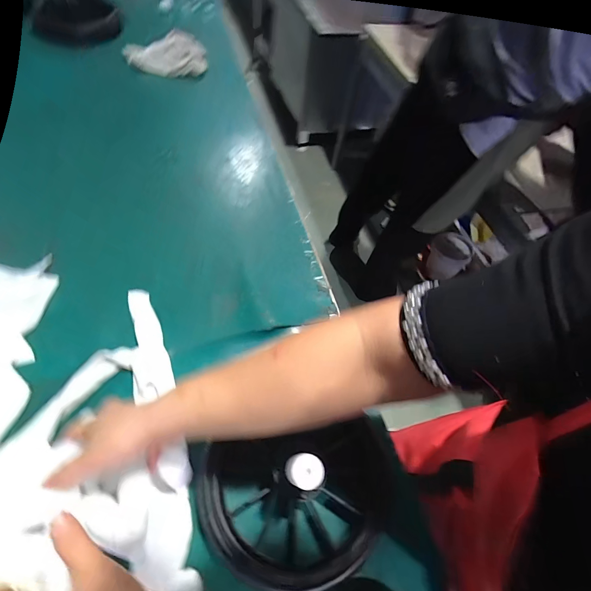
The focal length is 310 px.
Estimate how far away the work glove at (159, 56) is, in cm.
80.7
